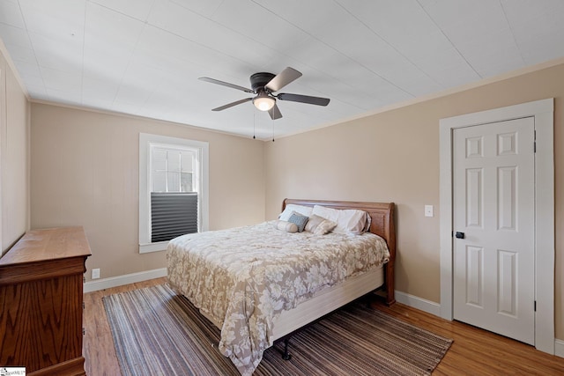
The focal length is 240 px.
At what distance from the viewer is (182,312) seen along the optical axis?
2.85 meters

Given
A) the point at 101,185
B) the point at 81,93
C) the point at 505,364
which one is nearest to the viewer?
the point at 505,364

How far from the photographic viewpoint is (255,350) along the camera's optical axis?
1785mm

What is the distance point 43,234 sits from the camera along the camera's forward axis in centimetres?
259

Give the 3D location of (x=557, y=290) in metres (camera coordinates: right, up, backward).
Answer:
(2.40, -0.89, -2.11)

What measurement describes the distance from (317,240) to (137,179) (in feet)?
9.62

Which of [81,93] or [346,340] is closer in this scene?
[346,340]

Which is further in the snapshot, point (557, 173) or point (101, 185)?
point (101, 185)

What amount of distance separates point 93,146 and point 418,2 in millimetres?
4046

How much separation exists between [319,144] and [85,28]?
325 centimetres

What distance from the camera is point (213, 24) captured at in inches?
64.4

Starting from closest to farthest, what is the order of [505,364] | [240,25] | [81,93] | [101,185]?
[240,25] < [505,364] < [81,93] < [101,185]

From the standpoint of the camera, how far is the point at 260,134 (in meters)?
4.85

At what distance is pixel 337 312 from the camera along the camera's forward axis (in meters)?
2.70

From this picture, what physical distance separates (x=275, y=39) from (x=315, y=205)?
2684 millimetres

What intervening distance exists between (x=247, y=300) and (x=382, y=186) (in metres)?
2.38

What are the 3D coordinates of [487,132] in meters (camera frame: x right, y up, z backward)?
(2.12, 0.57, -2.49)

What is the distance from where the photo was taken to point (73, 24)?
5.35 ft

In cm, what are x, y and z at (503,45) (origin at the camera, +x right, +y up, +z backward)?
(173, 112, -189)

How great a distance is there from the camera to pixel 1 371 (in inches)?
60.7

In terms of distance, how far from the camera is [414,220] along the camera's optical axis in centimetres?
301

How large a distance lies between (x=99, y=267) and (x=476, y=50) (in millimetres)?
4978

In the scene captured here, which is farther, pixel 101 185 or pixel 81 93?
pixel 101 185
